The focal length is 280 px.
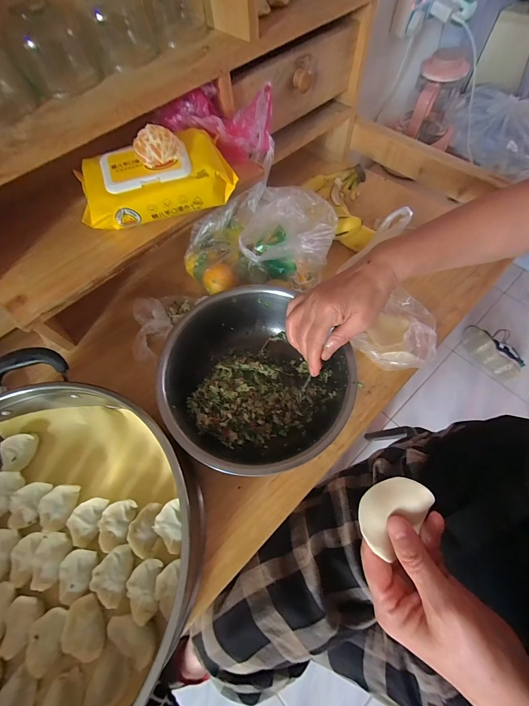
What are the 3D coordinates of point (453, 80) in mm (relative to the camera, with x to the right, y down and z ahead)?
(464, -663, 683)

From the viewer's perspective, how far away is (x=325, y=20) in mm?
377

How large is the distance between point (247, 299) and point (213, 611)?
0.388 metres

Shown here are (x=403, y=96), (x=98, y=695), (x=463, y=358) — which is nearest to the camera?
(x=98, y=695)

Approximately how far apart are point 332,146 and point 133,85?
1.433 ft

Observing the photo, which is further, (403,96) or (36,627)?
(403,96)

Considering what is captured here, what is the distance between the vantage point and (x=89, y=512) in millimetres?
314

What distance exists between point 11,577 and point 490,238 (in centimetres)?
61.3

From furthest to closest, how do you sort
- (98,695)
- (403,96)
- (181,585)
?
(403,96) → (98,695) → (181,585)

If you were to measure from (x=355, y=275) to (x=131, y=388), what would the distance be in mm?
332

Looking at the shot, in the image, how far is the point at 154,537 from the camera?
30.3 centimetres

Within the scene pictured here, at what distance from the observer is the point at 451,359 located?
3.620ft

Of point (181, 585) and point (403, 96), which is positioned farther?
point (403, 96)

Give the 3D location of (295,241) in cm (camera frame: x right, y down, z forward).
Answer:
(3.9, -14.0, 35.2)

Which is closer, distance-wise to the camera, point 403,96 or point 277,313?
point 277,313

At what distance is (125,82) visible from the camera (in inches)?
12.05

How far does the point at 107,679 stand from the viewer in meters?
0.269

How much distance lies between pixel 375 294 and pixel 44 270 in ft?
1.208

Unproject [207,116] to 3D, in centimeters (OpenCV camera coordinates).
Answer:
(-6.8, -28.7, 34.2)

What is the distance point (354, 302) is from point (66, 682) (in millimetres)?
465

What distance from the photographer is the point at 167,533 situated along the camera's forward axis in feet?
0.996

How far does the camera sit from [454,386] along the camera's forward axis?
107.2cm

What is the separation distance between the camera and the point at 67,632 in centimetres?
26.3
